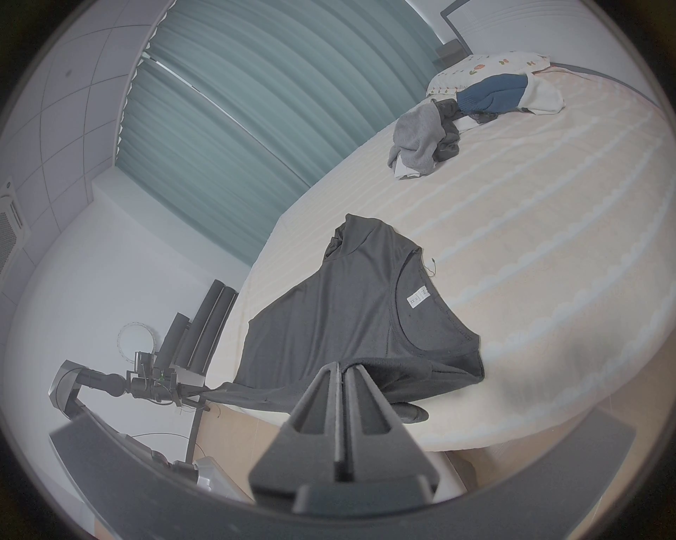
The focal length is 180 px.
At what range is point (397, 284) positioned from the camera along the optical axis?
0.28m

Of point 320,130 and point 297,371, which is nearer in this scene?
point 297,371

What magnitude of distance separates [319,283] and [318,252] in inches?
6.10

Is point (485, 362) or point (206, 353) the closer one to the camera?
point (485, 362)

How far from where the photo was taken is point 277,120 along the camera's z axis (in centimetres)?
124.7

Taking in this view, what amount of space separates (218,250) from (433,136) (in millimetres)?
2818

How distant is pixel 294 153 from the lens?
1461 mm

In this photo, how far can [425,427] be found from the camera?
14.5 centimetres

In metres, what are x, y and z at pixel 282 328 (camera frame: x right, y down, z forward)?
(-0.142, 0.151, 0.451)

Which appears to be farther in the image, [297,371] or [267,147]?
[267,147]

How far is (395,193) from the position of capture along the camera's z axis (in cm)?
43.8

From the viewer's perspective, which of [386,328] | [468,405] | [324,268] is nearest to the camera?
[468,405]

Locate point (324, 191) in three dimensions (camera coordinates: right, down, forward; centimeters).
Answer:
(-7.9, -46.0, 101.3)

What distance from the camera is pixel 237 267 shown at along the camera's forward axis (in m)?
2.64

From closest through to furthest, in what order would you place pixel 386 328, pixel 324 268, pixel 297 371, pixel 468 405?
pixel 468 405 → pixel 386 328 → pixel 297 371 → pixel 324 268

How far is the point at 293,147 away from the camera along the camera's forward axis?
141.6cm

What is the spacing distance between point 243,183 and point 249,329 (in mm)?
1735

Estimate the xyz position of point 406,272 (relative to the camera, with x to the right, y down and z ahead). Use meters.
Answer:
(0.111, 0.003, 0.284)

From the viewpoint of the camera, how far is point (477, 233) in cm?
22.6

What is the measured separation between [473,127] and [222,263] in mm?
2881

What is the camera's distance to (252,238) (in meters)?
2.32

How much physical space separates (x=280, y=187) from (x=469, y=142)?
1.75 m

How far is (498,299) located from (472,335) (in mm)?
52
